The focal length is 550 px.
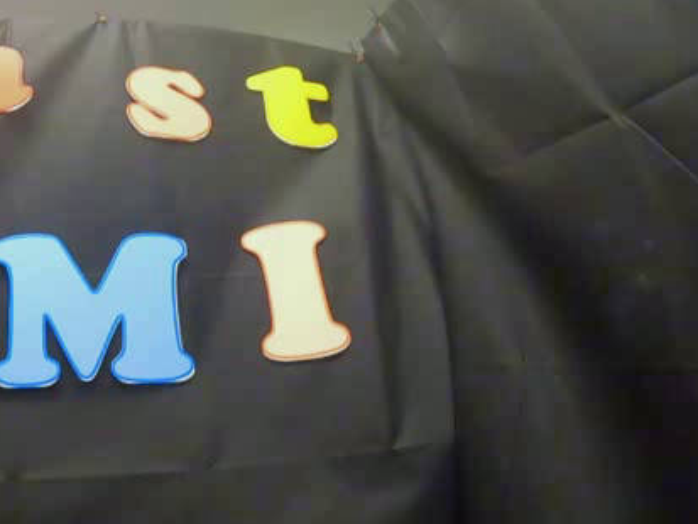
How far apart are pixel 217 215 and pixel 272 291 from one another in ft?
0.618

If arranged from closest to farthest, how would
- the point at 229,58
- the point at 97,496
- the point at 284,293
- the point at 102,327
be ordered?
1. the point at 97,496
2. the point at 102,327
3. the point at 284,293
4. the point at 229,58

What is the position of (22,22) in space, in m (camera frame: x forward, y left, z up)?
(1.046, 0.634, 0.702)

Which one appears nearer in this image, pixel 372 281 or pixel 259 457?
pixel 259 457

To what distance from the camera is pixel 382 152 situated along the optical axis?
3.839ft

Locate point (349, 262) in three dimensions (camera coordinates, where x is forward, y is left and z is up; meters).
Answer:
(1.033, 0.000, -0.002)

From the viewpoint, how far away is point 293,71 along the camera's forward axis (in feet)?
4.056

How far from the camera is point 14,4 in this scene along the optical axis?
44.22 inches

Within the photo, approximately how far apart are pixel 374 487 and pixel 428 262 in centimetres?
45.5

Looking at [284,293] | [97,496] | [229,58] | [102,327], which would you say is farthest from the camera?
[229,58]

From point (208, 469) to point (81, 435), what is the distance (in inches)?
8.30

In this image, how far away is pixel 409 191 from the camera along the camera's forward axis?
1098mm

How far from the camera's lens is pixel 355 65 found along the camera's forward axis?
1299 millimetres

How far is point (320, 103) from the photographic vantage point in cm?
121.8

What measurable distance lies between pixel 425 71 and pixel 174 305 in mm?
772

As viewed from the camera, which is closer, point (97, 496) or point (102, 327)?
point (97, 496)

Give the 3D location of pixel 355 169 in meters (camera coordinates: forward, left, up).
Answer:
(1.147, -0.027, 0.215)

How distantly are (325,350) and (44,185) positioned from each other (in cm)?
59.6

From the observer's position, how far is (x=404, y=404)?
3.007 feet

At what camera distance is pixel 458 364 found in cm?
92.8

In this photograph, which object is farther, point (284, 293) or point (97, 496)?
point (284, 293)

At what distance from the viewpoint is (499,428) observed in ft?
2.678

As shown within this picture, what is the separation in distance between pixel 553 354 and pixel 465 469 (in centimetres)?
26.2
